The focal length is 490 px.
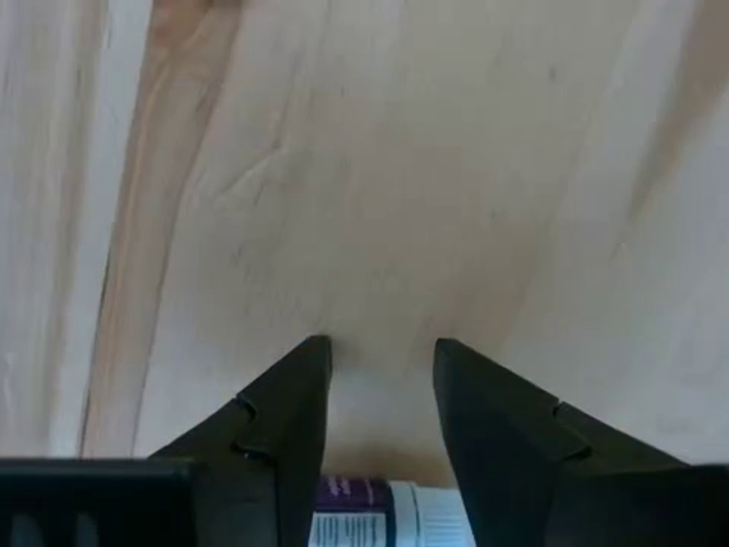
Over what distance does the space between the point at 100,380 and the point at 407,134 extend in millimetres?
81

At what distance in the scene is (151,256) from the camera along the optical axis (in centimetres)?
9.5

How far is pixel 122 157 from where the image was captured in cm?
9.0

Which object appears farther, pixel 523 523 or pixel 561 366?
pixel 561 366

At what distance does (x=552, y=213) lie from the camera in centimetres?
10.3

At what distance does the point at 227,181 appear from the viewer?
93 mm

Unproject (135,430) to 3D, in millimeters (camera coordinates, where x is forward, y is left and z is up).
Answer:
(105, 50, -34)

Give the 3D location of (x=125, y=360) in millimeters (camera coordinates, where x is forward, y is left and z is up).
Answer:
(100, 50, -18)

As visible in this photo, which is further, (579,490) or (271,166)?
(271,166)

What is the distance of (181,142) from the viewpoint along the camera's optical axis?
0.090 meters

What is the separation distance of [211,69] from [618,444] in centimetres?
8.8

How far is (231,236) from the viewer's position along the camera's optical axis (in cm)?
9.6

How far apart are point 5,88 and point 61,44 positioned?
13 mm

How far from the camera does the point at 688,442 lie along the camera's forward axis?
0.123m

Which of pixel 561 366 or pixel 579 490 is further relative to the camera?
pixel 561 366

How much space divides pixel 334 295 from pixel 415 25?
0.175ft

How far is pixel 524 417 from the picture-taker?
0.071 m
